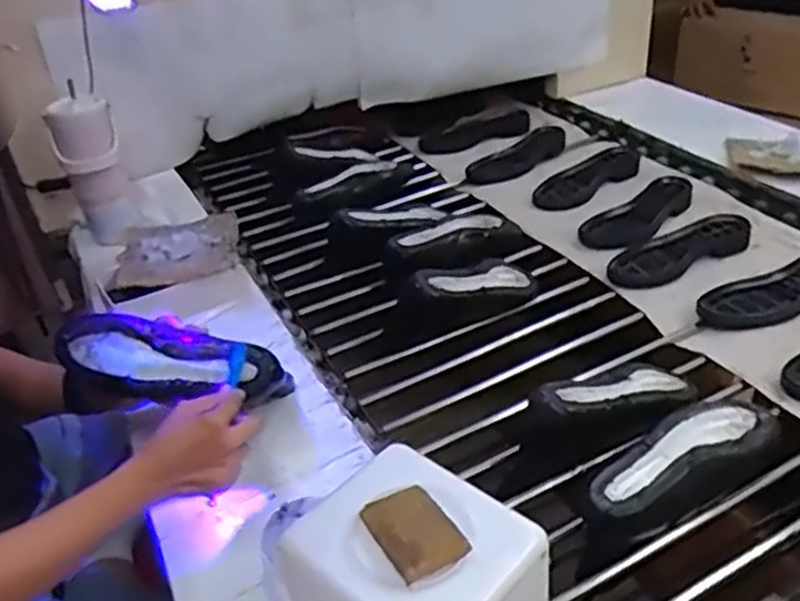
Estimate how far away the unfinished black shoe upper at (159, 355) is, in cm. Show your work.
Edge pixels: (59, 362), (277, 358)
Physical size ≈ 23.4 cm
Size in the image = √((277 - 59)² + (362 - 358)²) = 218 px
Focal length ≈ 750 px
Depth = focal length × physical size / size in the image = 750 × 23.4 / 218 = 80.5 cm
